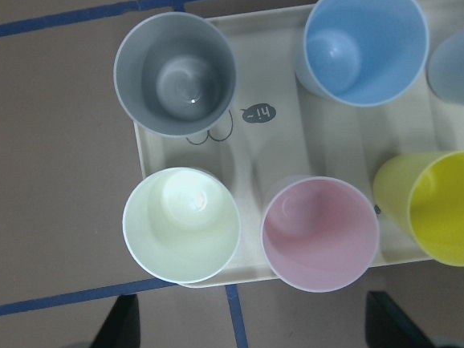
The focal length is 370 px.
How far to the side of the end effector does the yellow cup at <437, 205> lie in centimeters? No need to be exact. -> Something like 15 cm right.
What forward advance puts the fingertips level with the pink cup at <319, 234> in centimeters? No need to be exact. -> Something like 12 cm.
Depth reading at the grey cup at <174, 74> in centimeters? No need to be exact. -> It's roughly 30 cm from the lens.
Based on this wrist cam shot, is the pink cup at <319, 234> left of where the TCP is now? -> no
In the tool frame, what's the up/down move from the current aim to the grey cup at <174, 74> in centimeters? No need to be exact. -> Nudge it 12 cm up.
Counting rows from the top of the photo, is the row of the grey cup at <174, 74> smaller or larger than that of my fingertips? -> The row number is smaller for the grey cup at <174, 74>.
